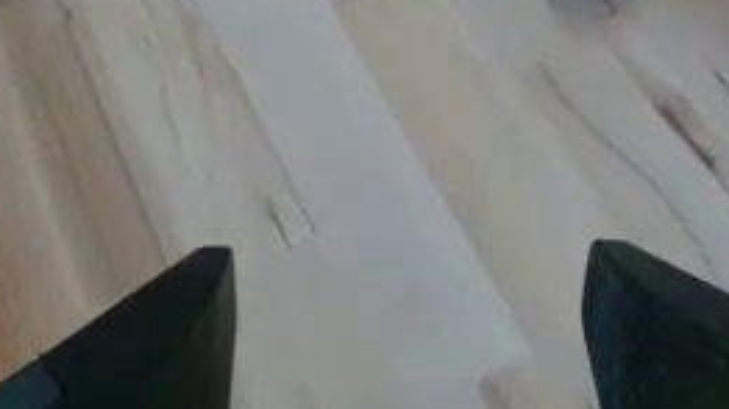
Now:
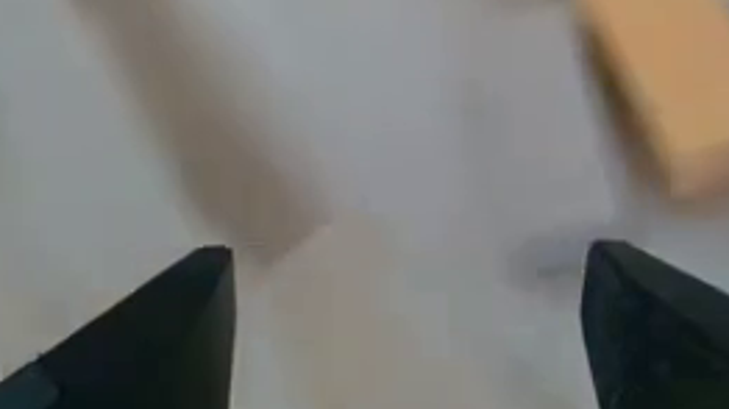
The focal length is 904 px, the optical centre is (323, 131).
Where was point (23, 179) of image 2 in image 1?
out of view
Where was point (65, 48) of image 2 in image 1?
out of view
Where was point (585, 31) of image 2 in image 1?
out of view
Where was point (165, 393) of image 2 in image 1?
on the gripper
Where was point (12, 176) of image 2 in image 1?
out of view
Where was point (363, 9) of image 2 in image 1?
out of view
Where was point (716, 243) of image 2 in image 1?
out of view
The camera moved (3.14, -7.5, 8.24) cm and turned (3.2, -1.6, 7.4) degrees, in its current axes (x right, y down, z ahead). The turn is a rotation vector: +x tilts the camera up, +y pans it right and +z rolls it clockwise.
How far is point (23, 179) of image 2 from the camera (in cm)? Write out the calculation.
In image 1: out of view, so can't triangulate
Depth by eye ≈ 30.4 cm
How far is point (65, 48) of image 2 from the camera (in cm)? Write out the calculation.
In image 1: out of view, so can't triangulate
Depth by eye ≈ 31.9 cm
